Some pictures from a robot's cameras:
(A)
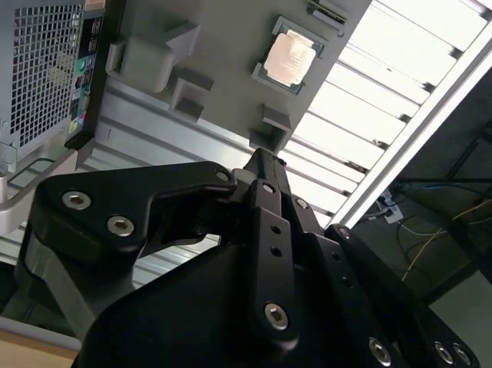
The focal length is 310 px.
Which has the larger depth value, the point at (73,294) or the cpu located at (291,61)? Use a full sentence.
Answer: From the camera's viewpoint, the farther of the point at (73,294) and the cpu located at (291,61) is the cpu located at (291,61).
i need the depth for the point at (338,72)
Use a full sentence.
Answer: The estimated depth of the point at (338,72) from the camera is 33.0 cm.
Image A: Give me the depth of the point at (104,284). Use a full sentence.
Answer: From where the picture was taken, the point at (104,284) is about 6.8 cm away.
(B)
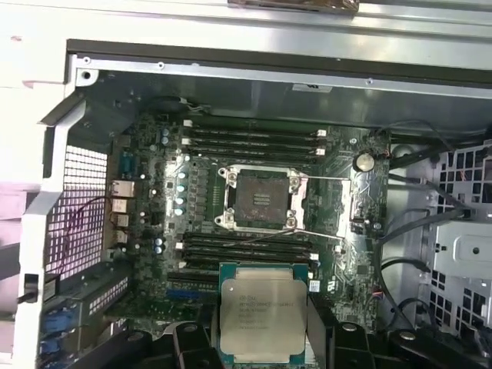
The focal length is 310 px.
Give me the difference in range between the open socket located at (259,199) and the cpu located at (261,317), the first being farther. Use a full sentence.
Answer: The offset in depth of the open socket located at (259,199) relative to the cpu located at (261,317) is 20.4 cm.
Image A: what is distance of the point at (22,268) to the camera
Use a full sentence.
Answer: The picture puts the point at (22,268) at a depth of 7.9 cm.
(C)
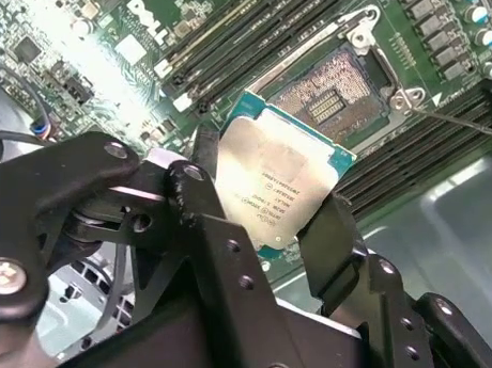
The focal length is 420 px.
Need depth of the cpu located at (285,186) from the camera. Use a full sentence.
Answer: From where the picture was taken, the cpu located at (285,186) is about 14.7 cm away.
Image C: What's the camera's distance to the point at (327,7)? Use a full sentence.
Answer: The point at (327,7) has a depth from the camera of 23.4 cm.
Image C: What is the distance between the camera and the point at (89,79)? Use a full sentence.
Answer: The distance between the lens and the point at (89,79) is 24.8 cm.
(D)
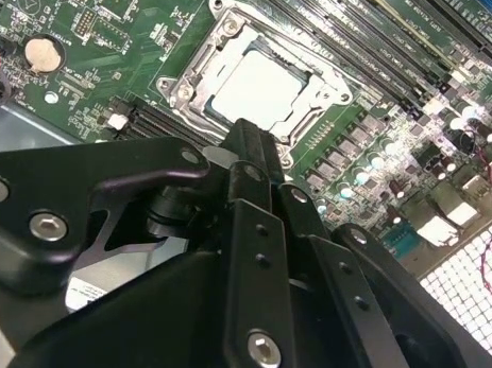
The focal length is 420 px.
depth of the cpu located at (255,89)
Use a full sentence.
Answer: The cpu located at (255,89) appears at a camera distance of 24.8 cm.
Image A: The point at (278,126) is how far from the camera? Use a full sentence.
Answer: The picture puts the point at (278,126) at a depth of 31.9 cm.
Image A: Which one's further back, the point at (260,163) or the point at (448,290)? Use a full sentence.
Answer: Looking at the point at (260,163) and the point at (448,290), the one further back is the point at (448,290).
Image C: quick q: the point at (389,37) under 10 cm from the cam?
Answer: No
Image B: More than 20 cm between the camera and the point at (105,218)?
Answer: Yes
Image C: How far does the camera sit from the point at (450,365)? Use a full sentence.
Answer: By my estimate, the point at (450,365) is 10.1 cm from the camera.
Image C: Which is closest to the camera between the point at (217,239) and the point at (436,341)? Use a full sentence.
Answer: Out of the point at (217,239) and the point at (436,341), closest to the camera is the point at (217,239).
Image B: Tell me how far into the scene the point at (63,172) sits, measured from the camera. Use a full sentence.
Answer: The picture puts the point at (63,172) at a depth of 21.7 cm.
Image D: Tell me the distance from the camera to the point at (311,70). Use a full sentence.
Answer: The distance between the lens and the point at (311,70) is 24.8 cm.
